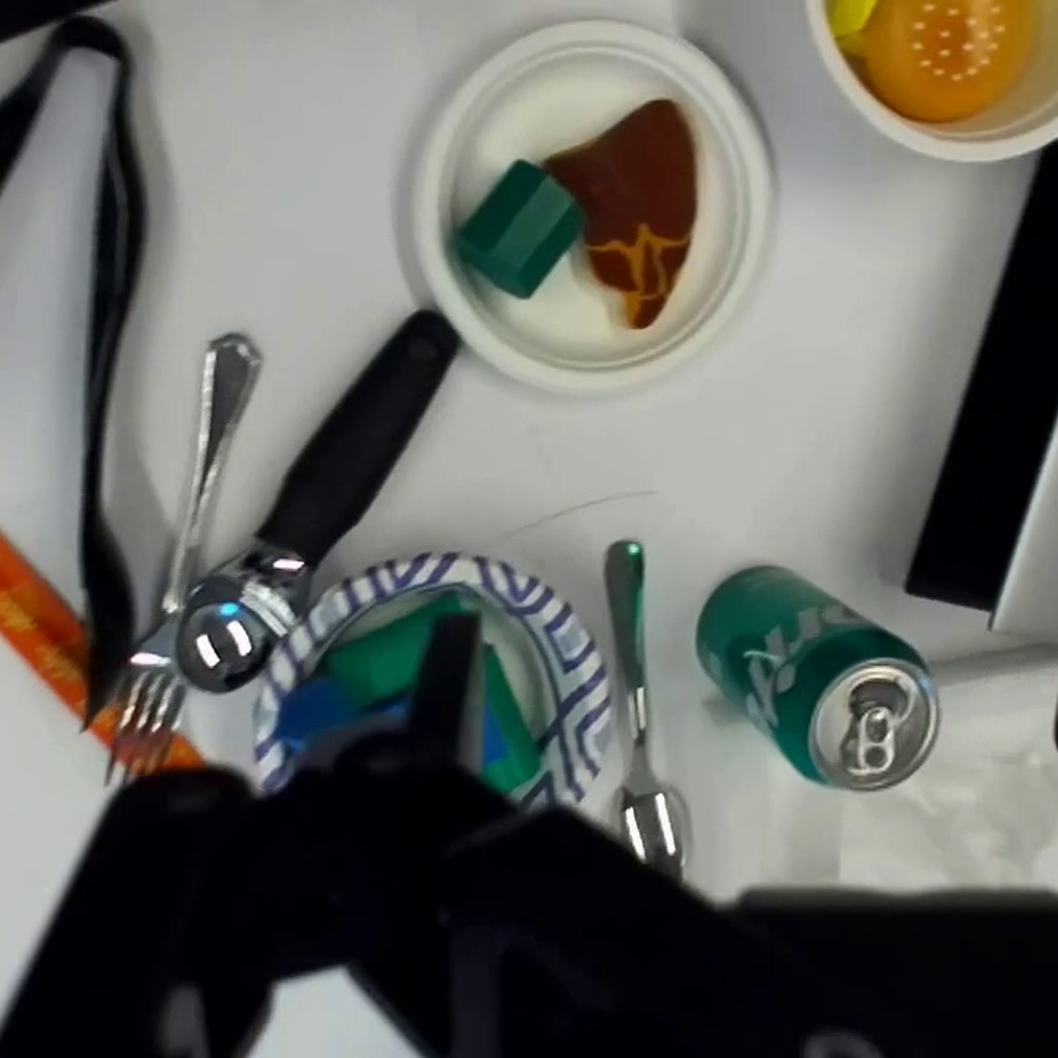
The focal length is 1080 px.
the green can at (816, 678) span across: 6.1 centimetres
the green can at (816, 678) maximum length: 11.9 centimetres
